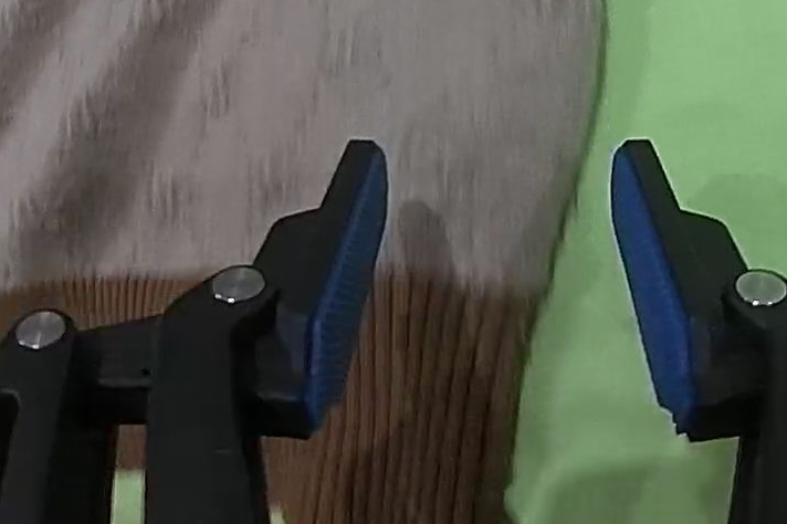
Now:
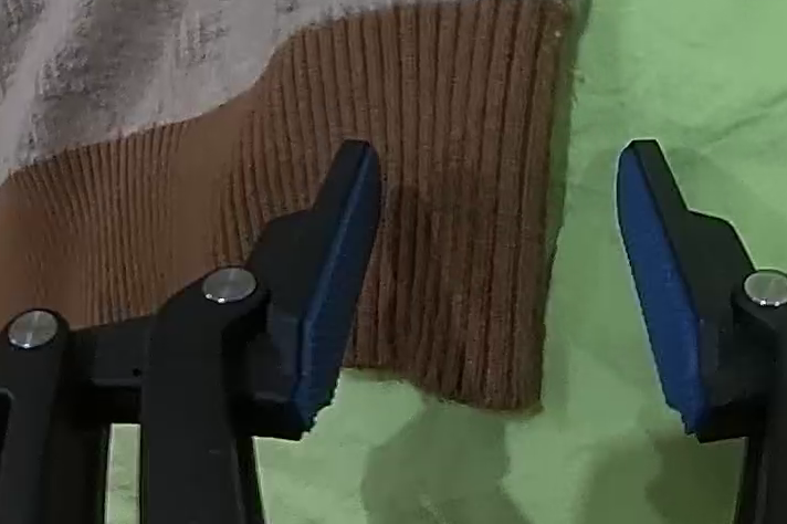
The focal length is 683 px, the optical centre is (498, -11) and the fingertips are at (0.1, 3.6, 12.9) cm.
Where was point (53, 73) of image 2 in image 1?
[26, 209]
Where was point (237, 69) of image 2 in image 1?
[212, 240]
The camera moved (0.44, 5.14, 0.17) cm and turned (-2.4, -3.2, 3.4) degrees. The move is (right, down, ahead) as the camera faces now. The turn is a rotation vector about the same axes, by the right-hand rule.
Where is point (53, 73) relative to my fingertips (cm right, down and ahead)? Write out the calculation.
In image 1: (26, 209)
Lens distortion: too large to triangulate
Depth ≈ 20.8 cm
Right of the camera ≈ -16.1 cm
Down from the camera ≈ 3.0 cm
From the fingertips = (right, down, depth) - fingertips = (-16.1, 3.0, 20.8) - (0.1, 3.6, 12.9) = (-16.2, -0.6, 7.9) cm
Between the fingers? no
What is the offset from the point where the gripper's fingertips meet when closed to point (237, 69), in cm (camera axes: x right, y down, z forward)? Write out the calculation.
In image 1: (212, 240)
Lens distortion: too large to triangulate
Depth ≈ 18.1 cm
Right of the camera ≈ -7.3 cm
Down from the camera ≈ 2.2 cm
From the fingertips = (right, down, depth) - fingertips = (-7.3, 2.2, 18.1) - (0.1, 3.6, 12.9) = (-7.4, -1.4, 5.2) cm
Between the fingers? no
